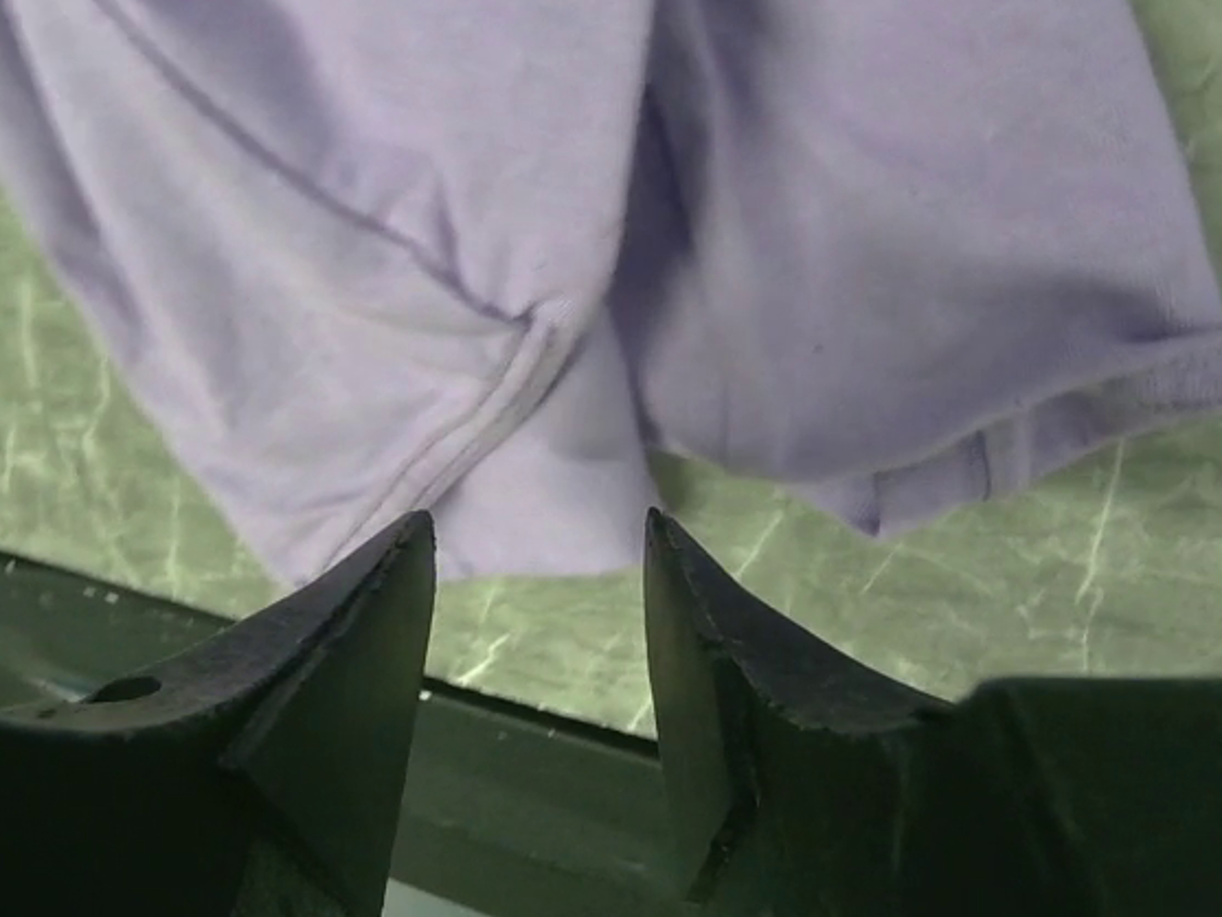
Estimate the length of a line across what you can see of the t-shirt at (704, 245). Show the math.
Actual size ≈ 21.0 cm
Edge pixels: (40, 245), (1205, 245)
Size in pixels = 1205 − 40 = 1165 px
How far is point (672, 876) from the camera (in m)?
0.27
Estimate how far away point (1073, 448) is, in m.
0.15
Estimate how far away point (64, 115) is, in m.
0.15
